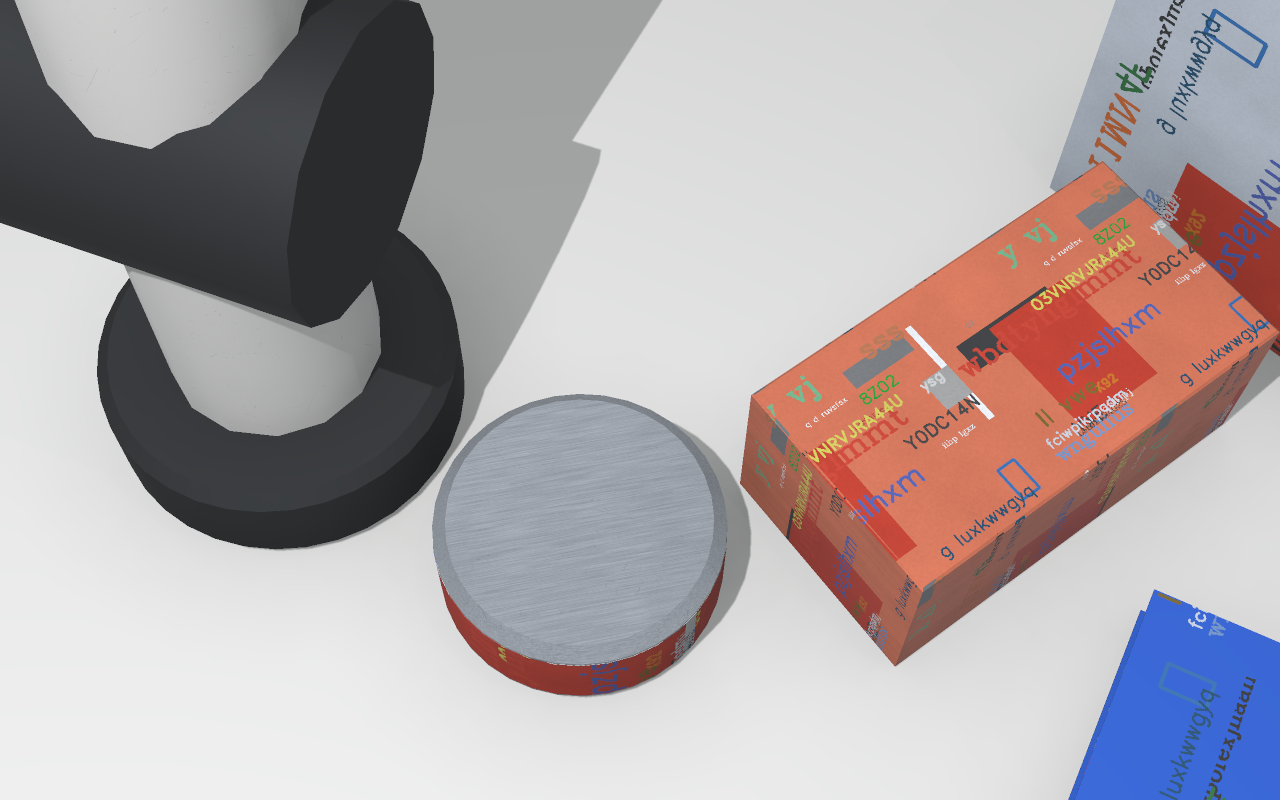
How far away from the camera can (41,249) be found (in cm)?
61.8

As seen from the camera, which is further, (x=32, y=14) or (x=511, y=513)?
(x=511, y=513)

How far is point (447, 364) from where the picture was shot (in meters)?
0.561

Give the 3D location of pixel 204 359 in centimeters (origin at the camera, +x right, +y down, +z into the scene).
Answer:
(-11.8, -1.1, 51.0)

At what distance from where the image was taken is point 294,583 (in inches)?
22.17

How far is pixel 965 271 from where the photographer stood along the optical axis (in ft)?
1.792

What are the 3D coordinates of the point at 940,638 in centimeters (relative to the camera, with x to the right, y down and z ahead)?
(8.9, 7.1, 55.6)

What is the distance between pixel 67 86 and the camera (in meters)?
0.414

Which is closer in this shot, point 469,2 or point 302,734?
point 302,734

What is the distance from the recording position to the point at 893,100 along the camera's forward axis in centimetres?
64.9

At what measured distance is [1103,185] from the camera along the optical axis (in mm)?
561

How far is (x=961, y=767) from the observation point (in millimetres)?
538

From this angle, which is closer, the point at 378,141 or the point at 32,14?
the point at 32,14

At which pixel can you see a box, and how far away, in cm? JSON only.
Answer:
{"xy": [999, 408], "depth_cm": 52.5}

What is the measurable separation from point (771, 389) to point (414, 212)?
0.161 metres

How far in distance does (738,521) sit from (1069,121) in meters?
0.191

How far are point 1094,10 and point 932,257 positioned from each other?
0.403ft

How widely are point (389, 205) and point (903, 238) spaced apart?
207 millimetres
